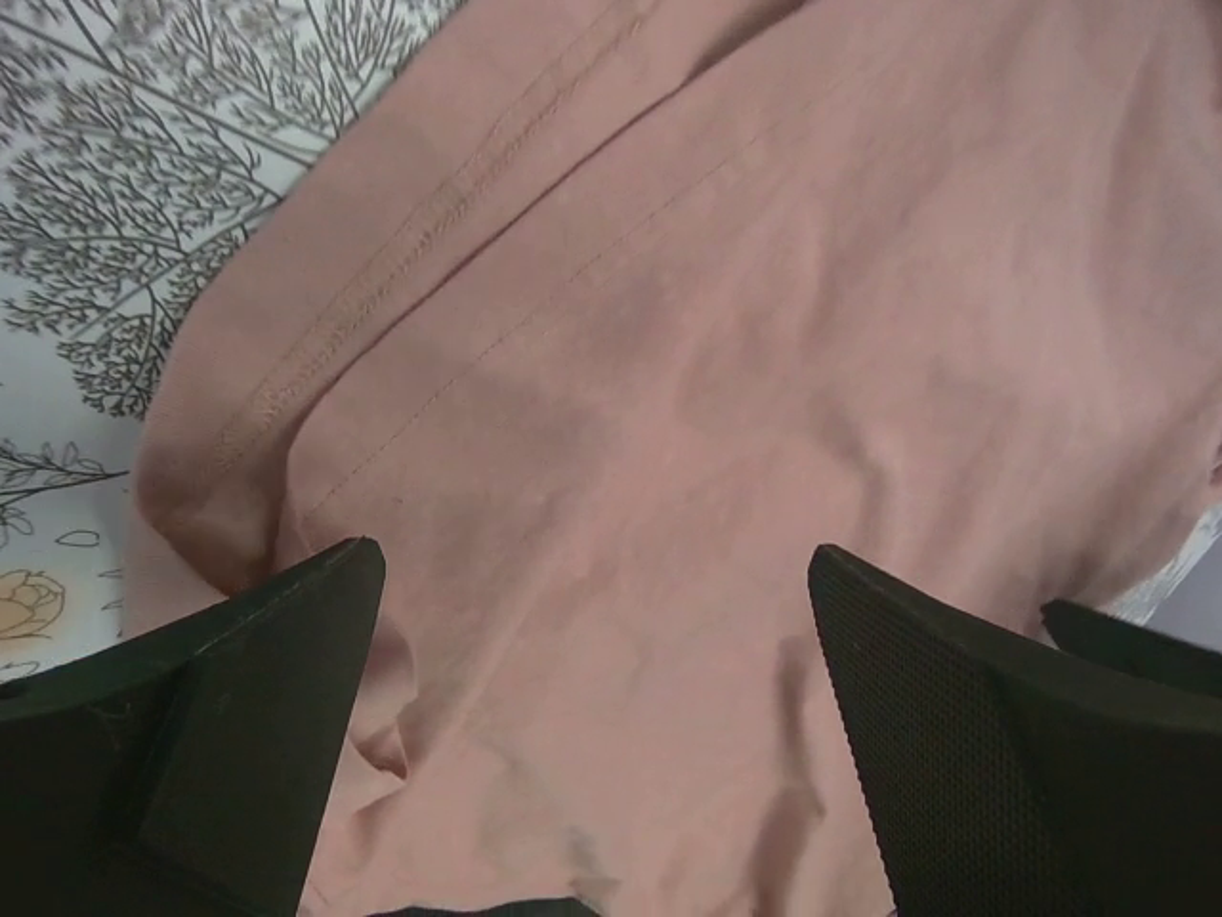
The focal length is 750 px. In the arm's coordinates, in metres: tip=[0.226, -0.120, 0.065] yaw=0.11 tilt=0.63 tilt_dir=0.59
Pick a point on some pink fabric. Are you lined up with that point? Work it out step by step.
Pink fabric: pixel (669, 295)
Spot straight below the gripper: (482, 442)
Offset right in the picture ≈ 0.053 m
Offset up in the picture ≈ 0.027 m
Picture right, in the arm's axes = (cos(yaw), sin(yaw)) = (cos(0.11), sin(0.11)) = (0.994, 0.110)
Picture up, in the arm's axes = (-sin(yaw), cos(yaw)) = (-0.110, 0.994)
Move = offset right × picture right + offset up × picture up = 0.053 × (0.994, 0.110) + 0.027 × (-0.110, 0.994) = (0.050, 0.033) m
Target = tip + move = (0.226, -0.120) + (0.050, 0.033) = (0.276, -0.087) m
Length of the move = √(0.050² + 0.033²) = 0.060 m
Lined up (within 0.02 m)? 0.060 ≥ 0.02, so no
